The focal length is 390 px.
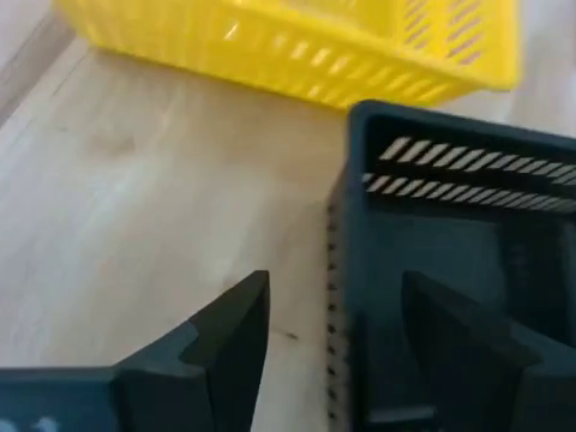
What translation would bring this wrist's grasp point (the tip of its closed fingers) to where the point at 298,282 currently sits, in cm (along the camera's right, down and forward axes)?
(-1.0, 0.9, 6.0)

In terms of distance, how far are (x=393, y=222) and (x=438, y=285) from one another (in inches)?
3.52

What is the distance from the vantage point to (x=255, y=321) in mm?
84

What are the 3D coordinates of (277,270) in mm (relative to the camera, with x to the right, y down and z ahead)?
(-4, 24, 167)

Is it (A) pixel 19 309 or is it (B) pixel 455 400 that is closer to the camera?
(B) pixel 455 400

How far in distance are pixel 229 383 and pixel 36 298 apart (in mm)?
112

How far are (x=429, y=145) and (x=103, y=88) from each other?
0.419 ft

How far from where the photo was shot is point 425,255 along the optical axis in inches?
7.18

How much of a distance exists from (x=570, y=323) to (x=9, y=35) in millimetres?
275

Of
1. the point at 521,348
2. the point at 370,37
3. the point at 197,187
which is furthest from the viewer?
the point at 197,187

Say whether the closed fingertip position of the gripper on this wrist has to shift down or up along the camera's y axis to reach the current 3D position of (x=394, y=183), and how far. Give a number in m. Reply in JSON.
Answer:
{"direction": "up", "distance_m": 0.034}

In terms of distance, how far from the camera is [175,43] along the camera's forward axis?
14.4cm

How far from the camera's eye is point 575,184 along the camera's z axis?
158 mm

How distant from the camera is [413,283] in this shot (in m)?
0.096

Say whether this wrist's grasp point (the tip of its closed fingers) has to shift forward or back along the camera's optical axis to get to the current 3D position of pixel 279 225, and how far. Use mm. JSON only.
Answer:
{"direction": "forward", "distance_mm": 61}

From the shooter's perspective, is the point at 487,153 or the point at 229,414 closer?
the point at 229,414

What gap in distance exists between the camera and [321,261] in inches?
6.81

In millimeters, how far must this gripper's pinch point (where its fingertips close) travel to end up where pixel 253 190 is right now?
74

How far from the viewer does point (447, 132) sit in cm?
12.3

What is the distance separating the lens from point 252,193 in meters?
0.169

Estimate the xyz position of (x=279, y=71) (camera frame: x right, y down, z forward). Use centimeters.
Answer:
(-0.3, -5.5, 14.8)

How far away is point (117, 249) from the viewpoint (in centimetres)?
15.2

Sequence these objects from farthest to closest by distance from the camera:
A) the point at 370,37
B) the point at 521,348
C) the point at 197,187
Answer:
the point at 197,187, the point at 370,37, the point at 521,348

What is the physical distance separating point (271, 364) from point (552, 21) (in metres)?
0.257

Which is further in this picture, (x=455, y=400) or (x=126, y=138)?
(x=126, y=138)

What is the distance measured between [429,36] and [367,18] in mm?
35

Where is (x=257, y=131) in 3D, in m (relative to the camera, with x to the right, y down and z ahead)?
(-0.013, -0.037, 0.172)
